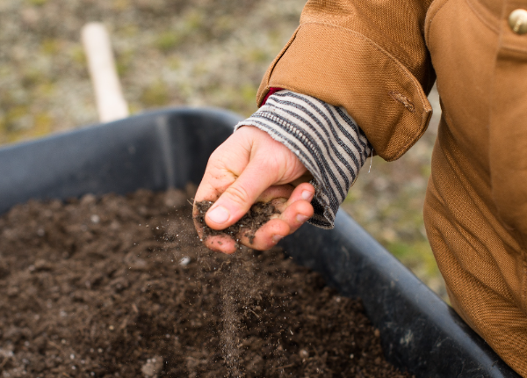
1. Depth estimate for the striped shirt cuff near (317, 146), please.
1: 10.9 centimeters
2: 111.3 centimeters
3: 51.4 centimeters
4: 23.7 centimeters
3
